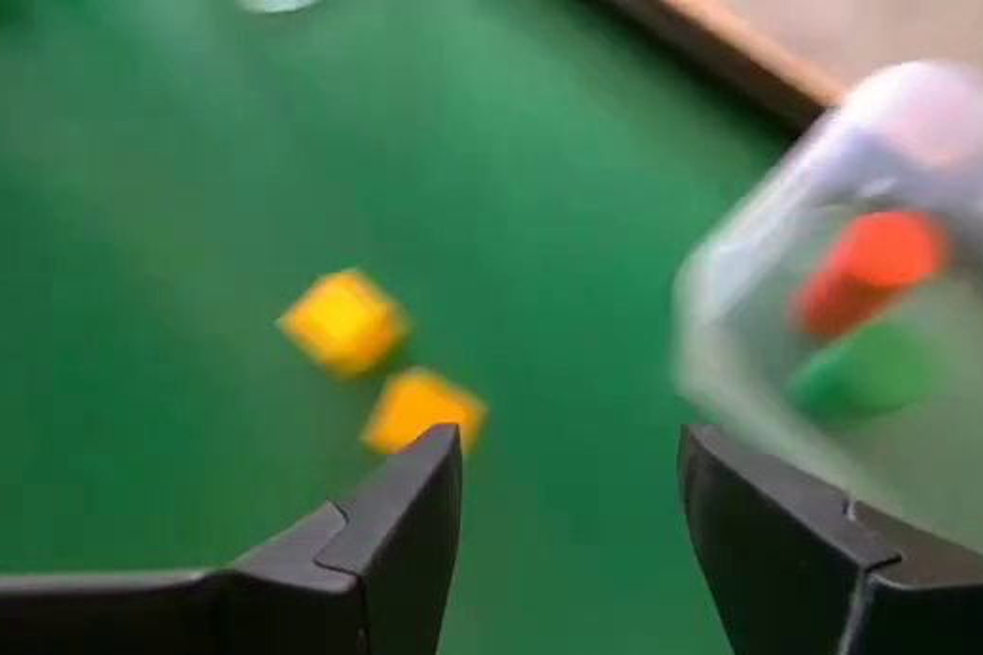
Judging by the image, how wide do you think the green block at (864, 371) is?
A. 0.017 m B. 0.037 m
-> B
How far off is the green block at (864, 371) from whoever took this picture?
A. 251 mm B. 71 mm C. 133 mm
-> A
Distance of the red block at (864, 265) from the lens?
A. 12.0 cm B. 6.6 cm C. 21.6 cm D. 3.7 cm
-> C
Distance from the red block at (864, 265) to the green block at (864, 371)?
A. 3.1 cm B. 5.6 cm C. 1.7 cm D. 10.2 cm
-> B
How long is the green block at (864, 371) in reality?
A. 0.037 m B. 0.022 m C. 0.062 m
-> C
